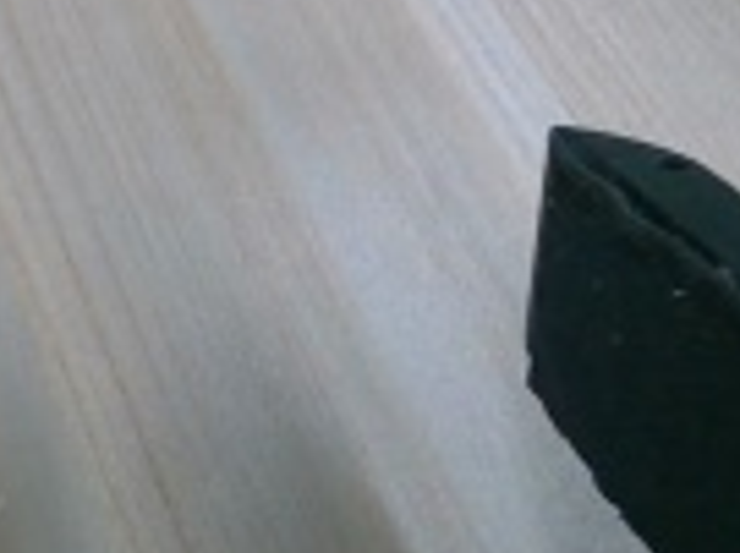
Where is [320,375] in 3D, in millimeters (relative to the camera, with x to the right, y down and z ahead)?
(-6, 11, 135)

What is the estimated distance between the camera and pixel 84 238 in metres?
0.135

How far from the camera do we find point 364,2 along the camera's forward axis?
0.523ft

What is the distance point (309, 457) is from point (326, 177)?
35 mm

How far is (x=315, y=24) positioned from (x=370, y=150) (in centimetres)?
2.0

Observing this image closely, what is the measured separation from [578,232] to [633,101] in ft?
0.238

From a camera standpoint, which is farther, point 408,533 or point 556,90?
point 556,90

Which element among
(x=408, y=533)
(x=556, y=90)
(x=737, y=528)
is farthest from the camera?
(x=556, y=90)

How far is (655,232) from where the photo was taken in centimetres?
8.5

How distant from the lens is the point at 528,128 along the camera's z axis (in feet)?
0.513

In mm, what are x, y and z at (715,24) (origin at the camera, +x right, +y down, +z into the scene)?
(46, -35, 171)

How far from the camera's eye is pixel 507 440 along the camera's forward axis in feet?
0.450

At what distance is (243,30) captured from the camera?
0.502 ft

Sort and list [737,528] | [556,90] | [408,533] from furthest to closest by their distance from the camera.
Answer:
[556,90] → [408,533] → [737,528]

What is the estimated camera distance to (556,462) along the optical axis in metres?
0.137

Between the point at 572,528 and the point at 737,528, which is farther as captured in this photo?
the point at 572,528

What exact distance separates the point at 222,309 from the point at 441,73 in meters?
0.045

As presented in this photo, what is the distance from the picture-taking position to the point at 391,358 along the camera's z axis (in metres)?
0.138

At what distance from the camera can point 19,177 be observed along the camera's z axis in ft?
0.448

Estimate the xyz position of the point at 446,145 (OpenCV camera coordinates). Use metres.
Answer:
(0.009, -0.017, 0.152)

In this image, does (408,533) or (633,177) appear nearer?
(633,177)

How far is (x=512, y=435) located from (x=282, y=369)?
26 mm

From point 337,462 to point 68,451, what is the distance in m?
0.028
